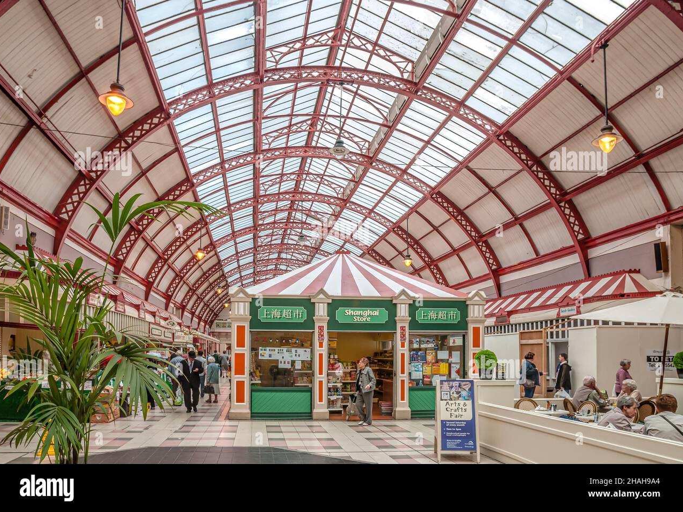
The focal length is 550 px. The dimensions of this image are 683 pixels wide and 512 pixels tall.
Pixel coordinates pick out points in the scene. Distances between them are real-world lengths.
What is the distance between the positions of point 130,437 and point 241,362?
3439mm

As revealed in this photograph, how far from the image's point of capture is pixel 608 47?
1265 centimetres

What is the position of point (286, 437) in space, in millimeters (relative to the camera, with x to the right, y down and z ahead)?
(-1042, 3450, 10450)

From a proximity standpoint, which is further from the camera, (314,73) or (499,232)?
(499,232)

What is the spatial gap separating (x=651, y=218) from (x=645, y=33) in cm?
554

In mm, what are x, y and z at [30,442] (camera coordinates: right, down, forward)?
(-5189, 3117, 9133)

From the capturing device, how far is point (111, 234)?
14.7 ft

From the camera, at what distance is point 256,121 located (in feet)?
66.5

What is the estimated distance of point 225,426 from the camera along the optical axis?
1173 centimetres

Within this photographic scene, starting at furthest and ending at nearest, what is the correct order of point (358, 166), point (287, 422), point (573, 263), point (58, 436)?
point (358, 166), point (573, 263), point (287, 422), point (58, 436)

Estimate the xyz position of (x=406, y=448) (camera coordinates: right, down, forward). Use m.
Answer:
(1.11, 3.26, 9.29)

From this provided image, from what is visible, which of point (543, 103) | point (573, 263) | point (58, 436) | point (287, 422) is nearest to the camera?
point (58, 436)

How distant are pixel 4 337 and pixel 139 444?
209 inches

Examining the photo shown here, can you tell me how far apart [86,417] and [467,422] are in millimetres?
5735

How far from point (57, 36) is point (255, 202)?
17585 millimetres

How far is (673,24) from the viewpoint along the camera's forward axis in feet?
36.9

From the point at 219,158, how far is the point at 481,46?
39.4 feet

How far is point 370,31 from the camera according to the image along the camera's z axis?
53.9ft

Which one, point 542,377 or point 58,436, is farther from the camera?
point 542,377

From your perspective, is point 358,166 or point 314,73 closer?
point 314,73

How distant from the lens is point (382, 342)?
1530 centimetres

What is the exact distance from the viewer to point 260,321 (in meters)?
13.3

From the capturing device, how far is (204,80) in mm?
16176
